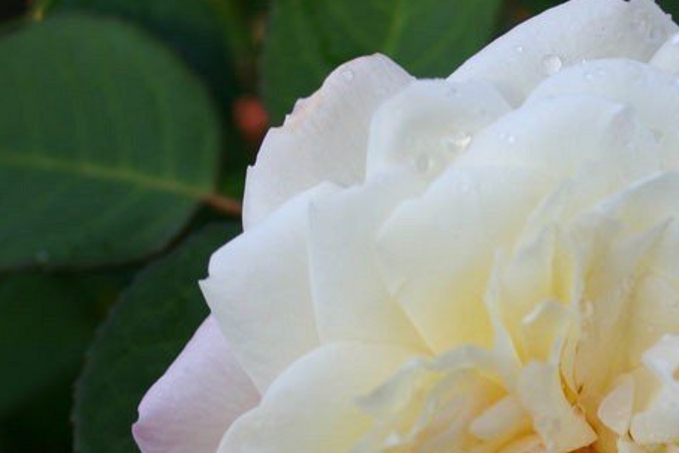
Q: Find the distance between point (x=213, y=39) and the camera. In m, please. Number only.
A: 0.269
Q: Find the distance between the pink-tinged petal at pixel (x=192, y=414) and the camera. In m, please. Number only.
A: 0.194
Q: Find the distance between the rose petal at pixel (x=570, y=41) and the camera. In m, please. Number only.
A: 0.199
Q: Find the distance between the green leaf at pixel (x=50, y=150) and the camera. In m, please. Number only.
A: 0.243
